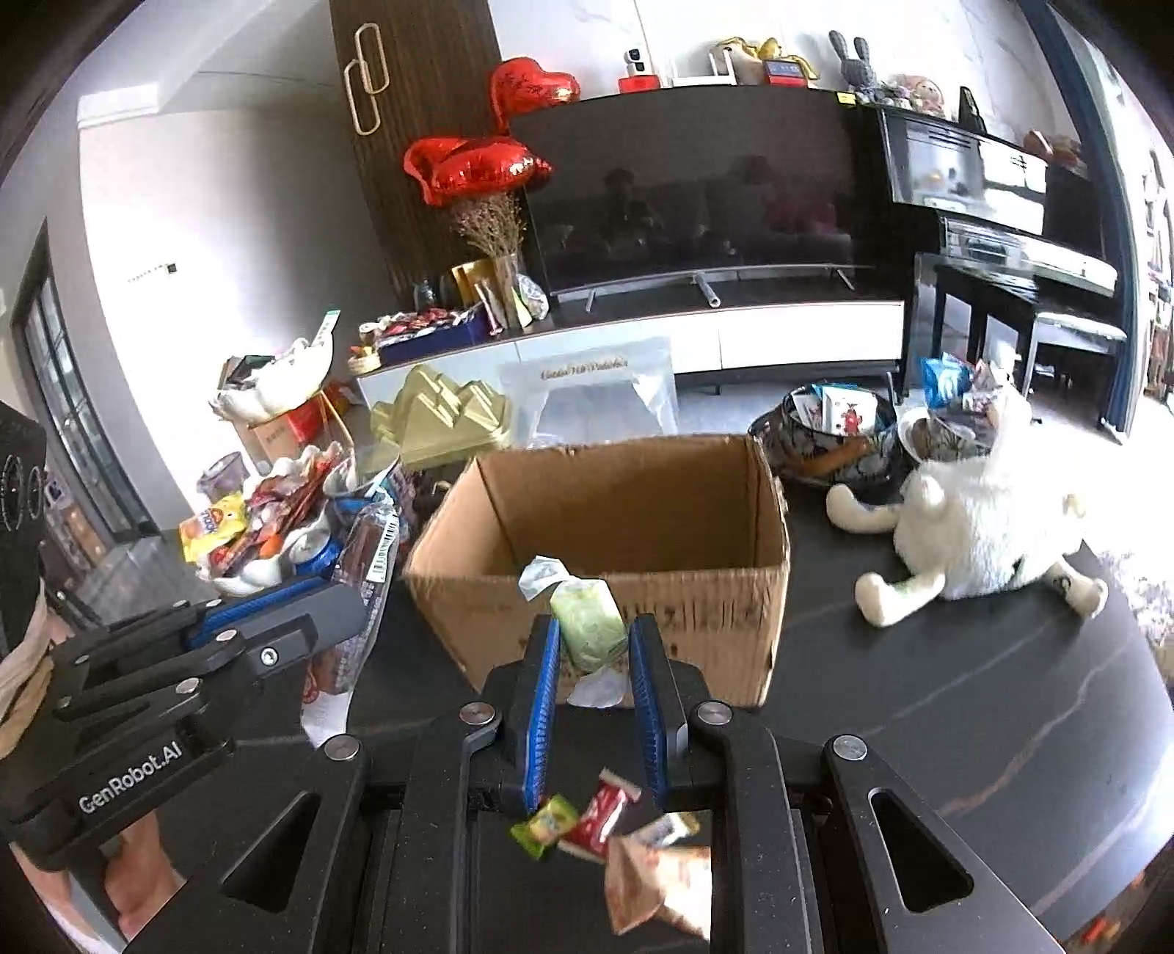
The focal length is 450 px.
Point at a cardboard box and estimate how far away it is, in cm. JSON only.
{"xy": [679, 521], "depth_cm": 38.8}
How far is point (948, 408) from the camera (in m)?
0.425
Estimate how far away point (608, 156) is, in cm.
120.4
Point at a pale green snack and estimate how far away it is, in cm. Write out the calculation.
Position in the image: (588, 617)
Opposite edges: (572, 577), (606, 663)
Apparent span = √((606 − 572)² + (663 − 577)²) = 92 px
Physical span ≈ 2.6 cm
Distance = focal length × physical span ÷ apparent span = 450 × 2.6 ÷ 92 = 12.7 cm
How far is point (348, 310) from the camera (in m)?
2.774
